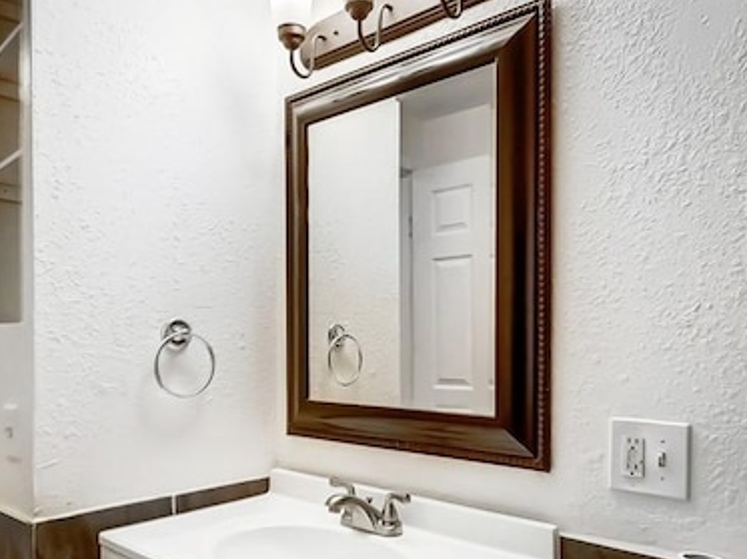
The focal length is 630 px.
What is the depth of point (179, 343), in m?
1.366
